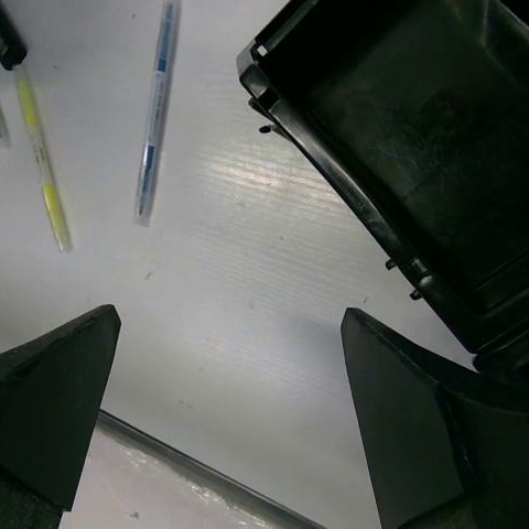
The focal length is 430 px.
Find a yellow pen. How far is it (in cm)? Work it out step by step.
Position in the image: (40, 165)
Edges: (19, 66), (65, 251)
Apparent size = √((65 - 19)² + (251 - 66)²) = 191 px
Actual size ≈ 15.6 cm
Distance from the camera = focal length × actual size / apparent size = 430 × 15.6 / 191 = 35.1 cm
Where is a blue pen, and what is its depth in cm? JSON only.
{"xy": [154, 110], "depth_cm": 28.7}
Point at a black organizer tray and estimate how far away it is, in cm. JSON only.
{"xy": [411, 143], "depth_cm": 22.3}
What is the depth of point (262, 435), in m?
0.27
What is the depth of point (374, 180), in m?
0.23
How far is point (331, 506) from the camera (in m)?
0.25
